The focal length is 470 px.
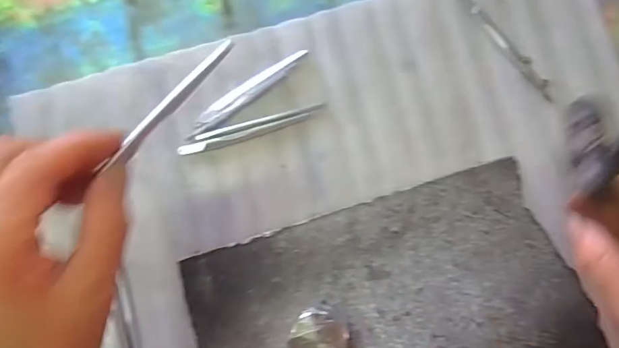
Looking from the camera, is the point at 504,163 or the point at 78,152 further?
the point at 504,163

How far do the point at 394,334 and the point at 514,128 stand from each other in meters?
0.180

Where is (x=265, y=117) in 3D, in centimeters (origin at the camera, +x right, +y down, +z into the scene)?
(-3.5, -4.4, 36.5)

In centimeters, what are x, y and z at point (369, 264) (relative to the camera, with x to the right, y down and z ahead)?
(3.8, 5.8, 29.6)

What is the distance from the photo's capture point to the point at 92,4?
0.387 m

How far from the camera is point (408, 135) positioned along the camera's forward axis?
356 mm

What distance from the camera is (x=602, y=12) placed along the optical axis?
360 millimetres

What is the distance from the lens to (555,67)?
1.180 feet

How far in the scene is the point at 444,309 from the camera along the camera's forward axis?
0.290m

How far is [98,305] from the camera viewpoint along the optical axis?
0.199 m

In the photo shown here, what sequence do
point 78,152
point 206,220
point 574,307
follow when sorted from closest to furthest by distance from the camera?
point 78,152, point 574,307, point 206,220

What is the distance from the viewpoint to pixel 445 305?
11.44 inches

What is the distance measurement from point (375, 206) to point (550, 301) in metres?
0.121

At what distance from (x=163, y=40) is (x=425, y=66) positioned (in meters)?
0.212

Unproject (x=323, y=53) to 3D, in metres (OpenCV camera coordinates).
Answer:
(0.011, -0.095, 0.366)

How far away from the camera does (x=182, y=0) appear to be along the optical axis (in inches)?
15.15

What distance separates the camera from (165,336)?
353mm

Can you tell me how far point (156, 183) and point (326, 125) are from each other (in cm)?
13.9

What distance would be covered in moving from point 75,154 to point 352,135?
0.207m

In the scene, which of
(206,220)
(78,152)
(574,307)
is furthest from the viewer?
(206,220)

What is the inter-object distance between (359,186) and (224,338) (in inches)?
5.69

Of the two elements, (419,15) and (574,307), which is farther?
(419,15)

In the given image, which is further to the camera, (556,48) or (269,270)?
(556,48)
